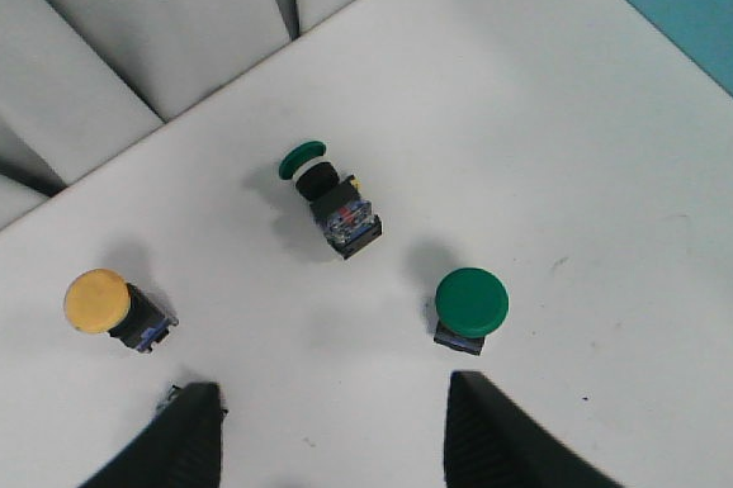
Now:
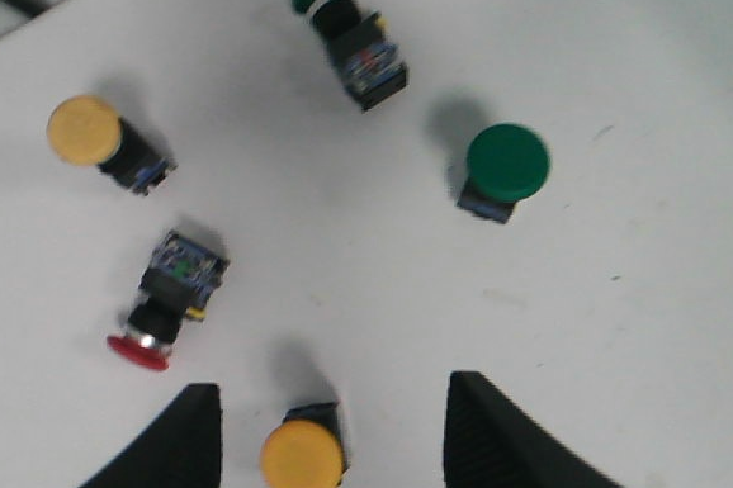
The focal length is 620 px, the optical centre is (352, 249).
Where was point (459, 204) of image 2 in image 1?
[436, 339]
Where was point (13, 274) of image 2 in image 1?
[23, 436]
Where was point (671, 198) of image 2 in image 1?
[630, 321]
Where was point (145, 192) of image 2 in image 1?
[149, 349]
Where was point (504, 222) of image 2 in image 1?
[477, 353]
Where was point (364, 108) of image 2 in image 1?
[345, 257]
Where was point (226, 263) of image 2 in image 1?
[224, 411]
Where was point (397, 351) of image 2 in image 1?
[392, 487]
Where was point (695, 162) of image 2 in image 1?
[646, 287]
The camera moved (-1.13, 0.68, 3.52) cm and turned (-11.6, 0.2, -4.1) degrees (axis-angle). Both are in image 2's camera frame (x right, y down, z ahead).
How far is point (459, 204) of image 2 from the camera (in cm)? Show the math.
Same point in image 1: (436, 339)
Lens distortion: small
Corrected for the turn = (436, 339) rotated by (11.6, -0.2, 4.1) degrees = (431, 219)
Parallax in x = 431 - 459 = -28 px
Pixels from centre = 431 - 352 = 79 px
Depth = (focal length · move right - pixels from centre · move ahead) / parallax = (620 · (-1.13) - 79 · 3.52) / (-28) = (-700.6 - 278.08) / (-28) = -978.68 / (-28) = 35.0 cm
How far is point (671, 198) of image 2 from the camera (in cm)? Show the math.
Same point in image 1: (630, 321)
Lens distortion: small
Corrected for the turn = (630, 321) rotated by (11.6, -0.2, 4.1) degrees = (624, 215)
Parallax in x = 624 - 671 = -47 px
Pixels from centre = 624 - 352 = 272 px
Depth = (focal length · move right - pixels from centre · move ahead) / parallax = (620 · (-1.13) - 272 · 3.52) / (-47) = (-700.6 - 957.44) / (-47) = -1658.04 / (-47) = 35.3 cm
